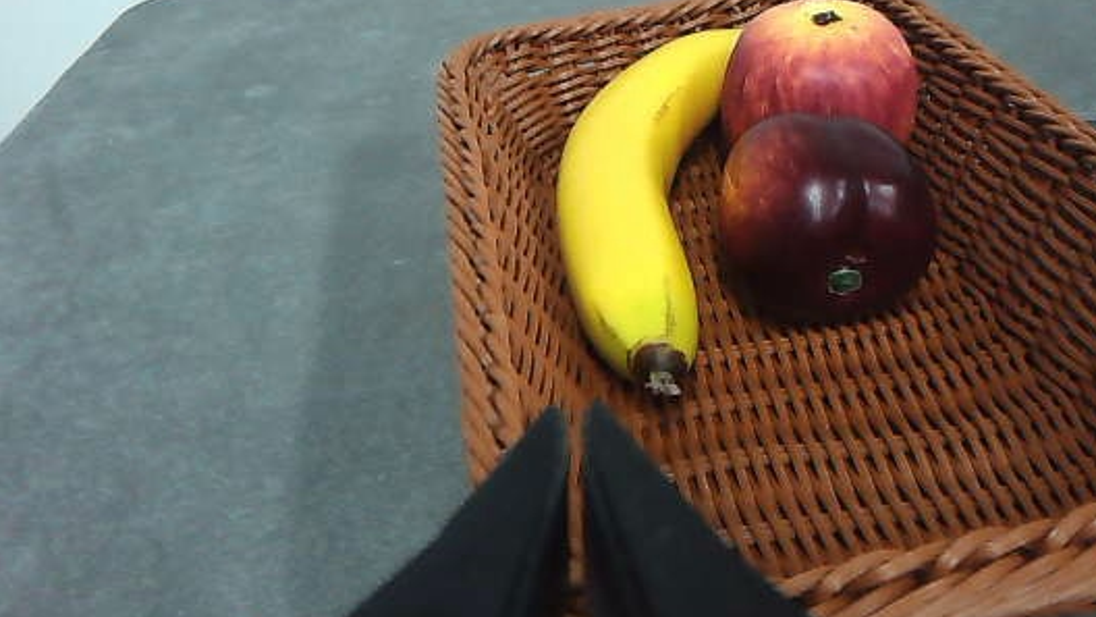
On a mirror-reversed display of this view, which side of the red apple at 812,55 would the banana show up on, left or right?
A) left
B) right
B
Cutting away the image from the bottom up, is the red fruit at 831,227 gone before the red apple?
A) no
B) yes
B
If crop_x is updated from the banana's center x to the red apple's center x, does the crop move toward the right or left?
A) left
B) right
B
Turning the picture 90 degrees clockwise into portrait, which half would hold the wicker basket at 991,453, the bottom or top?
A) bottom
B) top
A
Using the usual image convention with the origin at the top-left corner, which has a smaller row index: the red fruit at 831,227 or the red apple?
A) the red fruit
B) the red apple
B
